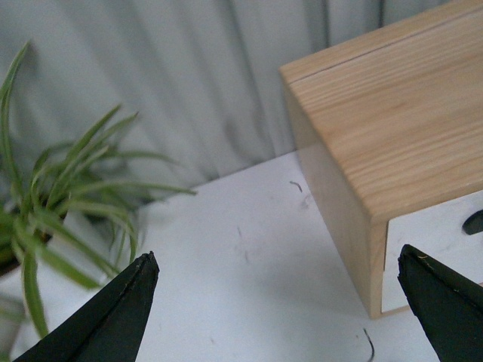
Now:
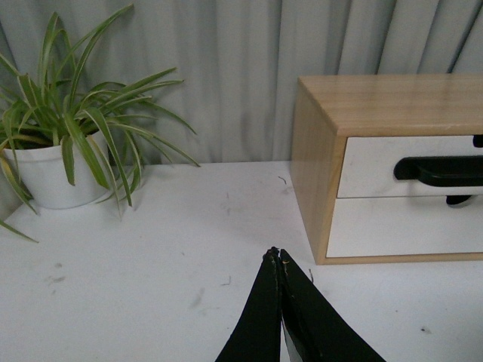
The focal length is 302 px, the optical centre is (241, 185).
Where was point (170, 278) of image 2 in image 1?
out of view
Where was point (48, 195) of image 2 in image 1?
[45, 302]
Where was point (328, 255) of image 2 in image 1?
[383, 311]
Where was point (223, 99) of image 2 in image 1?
[194, 116]
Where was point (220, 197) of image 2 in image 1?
[232, 236]
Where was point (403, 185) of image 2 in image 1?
[478, 235]
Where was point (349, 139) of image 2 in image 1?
[391, 220]
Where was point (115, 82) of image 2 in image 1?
[60, 143]
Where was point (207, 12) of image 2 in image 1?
[129, 20]
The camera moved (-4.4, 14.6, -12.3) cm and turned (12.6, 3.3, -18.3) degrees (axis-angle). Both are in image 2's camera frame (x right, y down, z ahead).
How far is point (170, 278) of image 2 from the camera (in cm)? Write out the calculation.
Same point in image 1: out of view, so can't triangulate
Depth by eye: about 41.0 cm
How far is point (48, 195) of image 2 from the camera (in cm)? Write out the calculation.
Same point in image 1: (45, 302)
Lens distortion: small
Corrected for the turn = (45, 302) rotated by (-12.6, -3.3, 18.3) degrees = (-44, 309)
Shift in y = 309 - 195 = 114 px
Pixels from centre = 309 - 185 = 124 px
Depth = (focal length * move down - pixels from centre * move ahead) / shift = (302 * 14.6 - 124 * (-12.3)) / 114 = (4409.2 - (-1525.2)) / 114 = 5934.4 / 114 = 52.1 cm
